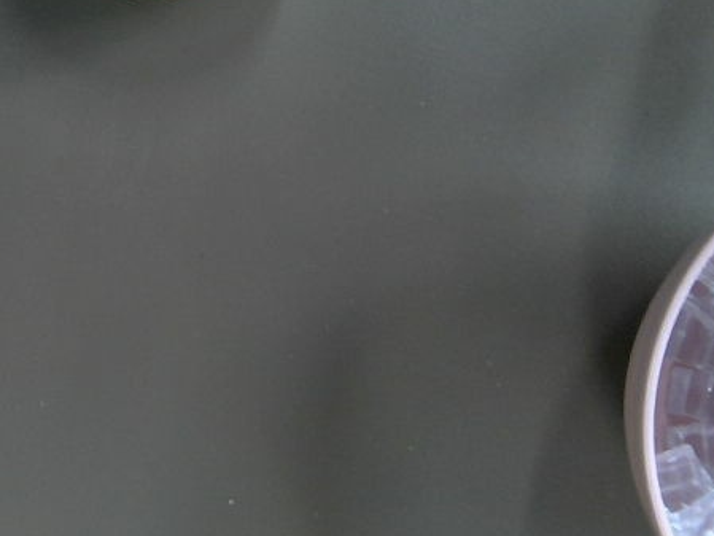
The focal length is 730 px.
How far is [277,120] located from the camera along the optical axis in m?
0.346

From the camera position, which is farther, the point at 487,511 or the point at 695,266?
the point at 487,511

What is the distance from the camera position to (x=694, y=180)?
0.342 m

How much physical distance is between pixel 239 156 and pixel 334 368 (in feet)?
0.356

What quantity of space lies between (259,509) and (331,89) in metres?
0.199

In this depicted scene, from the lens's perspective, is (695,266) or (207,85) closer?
(695,266)

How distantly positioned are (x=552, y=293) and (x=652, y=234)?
0.051m

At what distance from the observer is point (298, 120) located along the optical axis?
0.346 meters

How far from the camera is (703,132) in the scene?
343mm

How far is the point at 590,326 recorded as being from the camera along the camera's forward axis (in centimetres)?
34.0

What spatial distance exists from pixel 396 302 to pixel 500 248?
0.053m

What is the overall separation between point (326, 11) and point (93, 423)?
0.730ft

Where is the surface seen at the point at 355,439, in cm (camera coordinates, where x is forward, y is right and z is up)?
(33.8, -0.1, -8.0)

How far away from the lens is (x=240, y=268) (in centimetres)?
34.3

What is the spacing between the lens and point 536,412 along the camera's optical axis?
1.110ft

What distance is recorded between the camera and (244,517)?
0.337m

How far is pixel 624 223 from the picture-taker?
342 millimetres

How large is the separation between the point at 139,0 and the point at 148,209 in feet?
0.323

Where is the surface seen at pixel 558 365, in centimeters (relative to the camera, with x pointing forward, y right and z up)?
(33.9, 9.1, -4.4)

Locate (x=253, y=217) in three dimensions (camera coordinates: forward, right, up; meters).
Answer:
(0.344, -0.048, 0.024)
